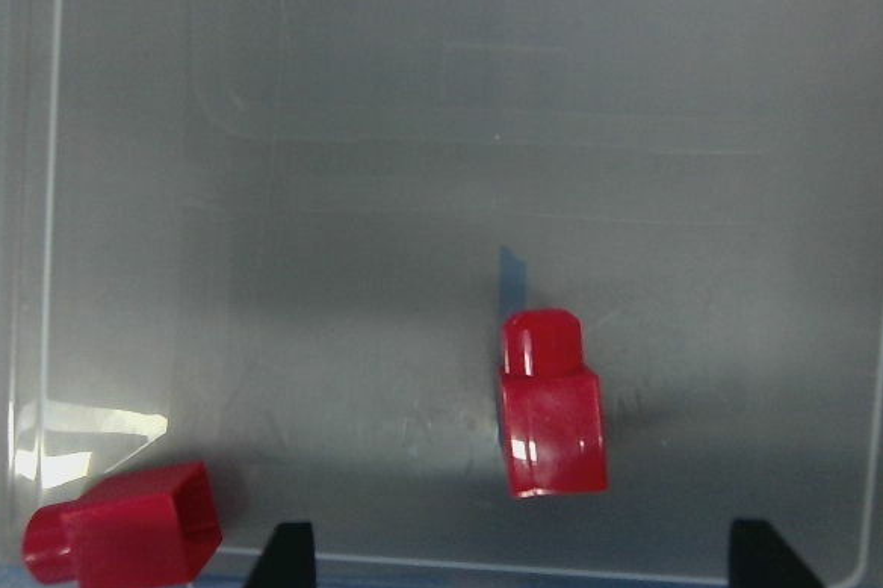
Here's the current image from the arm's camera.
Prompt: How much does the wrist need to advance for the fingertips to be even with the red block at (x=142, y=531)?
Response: 0.060m.

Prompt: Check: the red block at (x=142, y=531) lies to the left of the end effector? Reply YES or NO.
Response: YES.

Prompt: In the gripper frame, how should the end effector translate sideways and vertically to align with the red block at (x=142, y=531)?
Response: Left 0.117m, down 0.029m.

